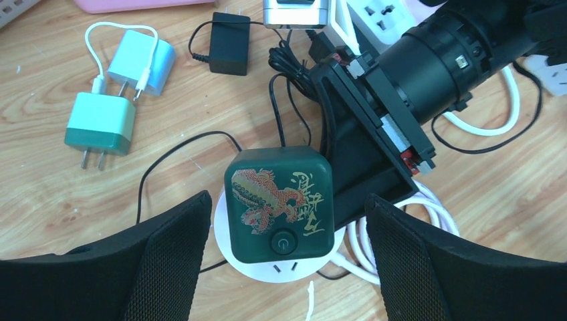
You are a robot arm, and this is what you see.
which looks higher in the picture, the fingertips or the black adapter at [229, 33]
The black adapter at [229, 33].
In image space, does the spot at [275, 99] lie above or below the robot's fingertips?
Above.
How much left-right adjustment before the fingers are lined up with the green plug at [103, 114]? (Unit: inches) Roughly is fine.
6 inches left.
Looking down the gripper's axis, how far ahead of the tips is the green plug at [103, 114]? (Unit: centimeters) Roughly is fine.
9 centimeters.
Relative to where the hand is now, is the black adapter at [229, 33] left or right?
Left.
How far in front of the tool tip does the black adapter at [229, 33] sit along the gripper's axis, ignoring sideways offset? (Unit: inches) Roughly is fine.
7 inches.
